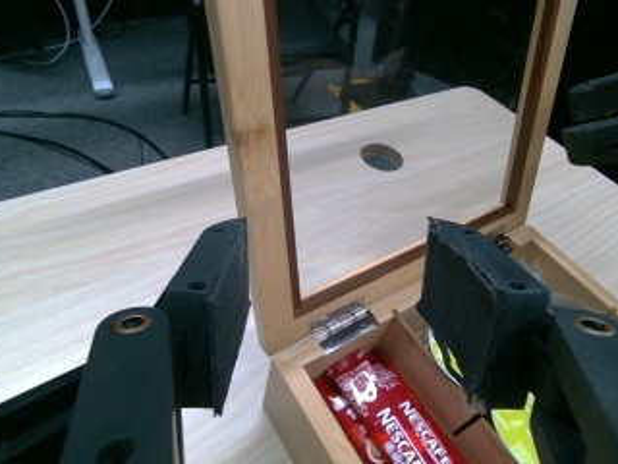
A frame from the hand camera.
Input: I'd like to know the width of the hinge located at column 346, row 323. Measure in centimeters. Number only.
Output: 1.9
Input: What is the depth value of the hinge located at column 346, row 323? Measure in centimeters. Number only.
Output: 24.3
